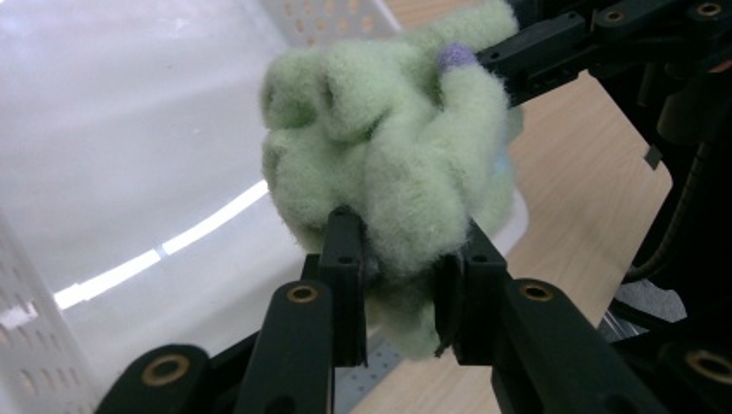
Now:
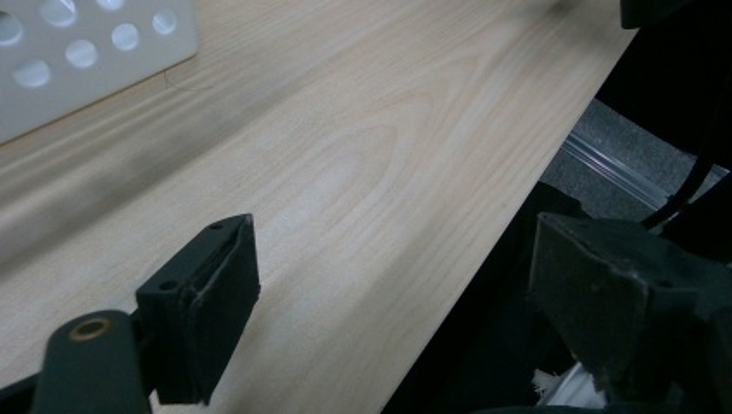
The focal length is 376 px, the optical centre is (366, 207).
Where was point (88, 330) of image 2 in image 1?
on the gripper
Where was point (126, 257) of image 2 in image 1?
[407, 394]
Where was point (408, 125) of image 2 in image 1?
hidden
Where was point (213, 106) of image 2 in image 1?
hidden
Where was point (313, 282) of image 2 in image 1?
out of view
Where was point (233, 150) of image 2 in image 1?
hidden
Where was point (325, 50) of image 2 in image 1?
hidden
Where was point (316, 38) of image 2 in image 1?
hidden
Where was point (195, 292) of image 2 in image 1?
on the gripper
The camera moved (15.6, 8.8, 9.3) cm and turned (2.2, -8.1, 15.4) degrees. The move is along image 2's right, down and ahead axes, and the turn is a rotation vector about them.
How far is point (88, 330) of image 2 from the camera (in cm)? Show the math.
In image 1: it moves with the camera, so can't triangulate
Depth ≈ 6.1 cm
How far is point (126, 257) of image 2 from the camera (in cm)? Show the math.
In image 1: (407, 394)
Lens distortion: small
Without the rotation = (407, 394) rotated by (-2.2, 8.1, -15.4) degrees = (516, 393)
Parallax in x = 516 − 126 = 390 px
Pixels from centre = 516 − 366 = 150 px
Depth = (focal length × move right − pixels from centre × move ahead) / parallax = (376 × 15.6 − 150 × 9.3) / 390 = (5865.6 − 1395) / 390 = 4470.6 / 390 = 11.5 cm
